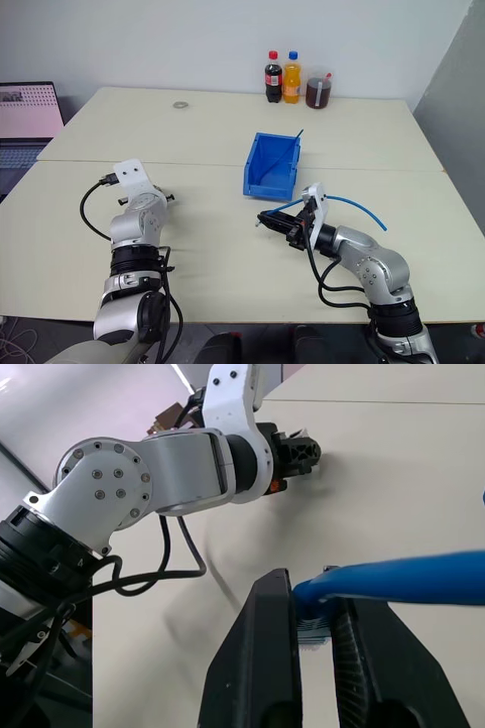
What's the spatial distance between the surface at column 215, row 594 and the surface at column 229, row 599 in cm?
About 2.1 cm
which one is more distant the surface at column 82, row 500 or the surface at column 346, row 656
The surface at column 82, row 500
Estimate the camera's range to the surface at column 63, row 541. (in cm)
About 24.7 cm
